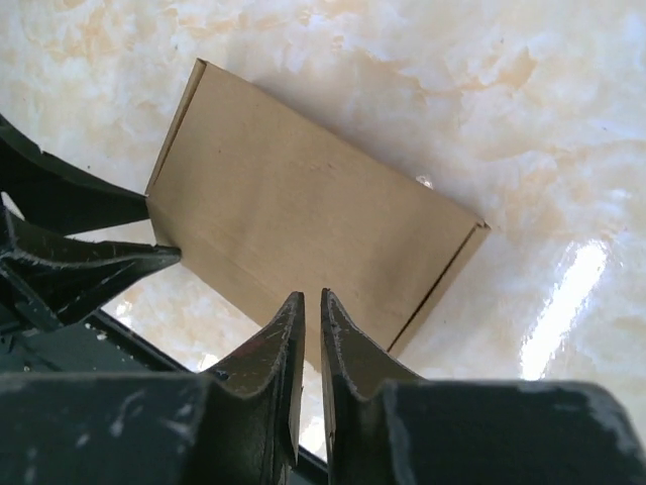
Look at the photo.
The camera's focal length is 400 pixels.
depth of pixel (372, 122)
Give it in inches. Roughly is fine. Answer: 10
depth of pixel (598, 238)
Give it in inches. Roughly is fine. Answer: 8
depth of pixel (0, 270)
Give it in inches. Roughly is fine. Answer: 6
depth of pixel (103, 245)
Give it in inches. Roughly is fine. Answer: 8
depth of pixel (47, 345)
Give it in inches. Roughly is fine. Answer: 15
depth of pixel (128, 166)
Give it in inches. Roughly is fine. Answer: 13
